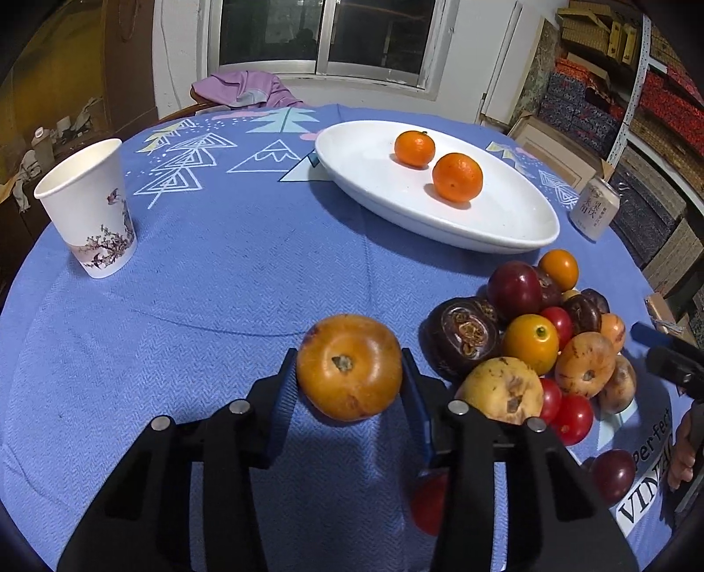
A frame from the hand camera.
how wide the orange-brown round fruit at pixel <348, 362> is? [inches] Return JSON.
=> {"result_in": 1.6}
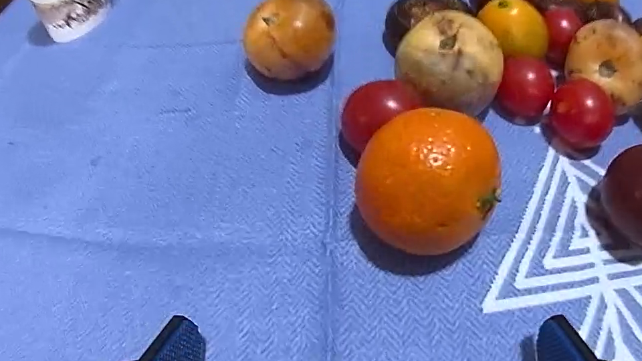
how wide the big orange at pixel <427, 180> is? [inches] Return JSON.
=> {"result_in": 1.7}
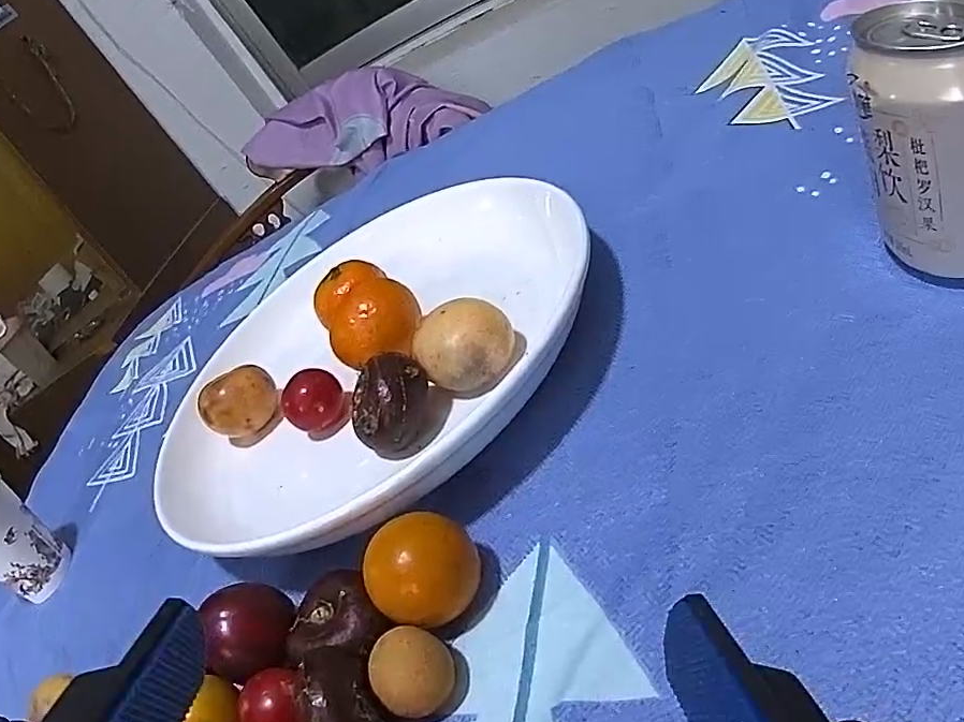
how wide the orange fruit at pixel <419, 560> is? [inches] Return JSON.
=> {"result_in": 1.5}
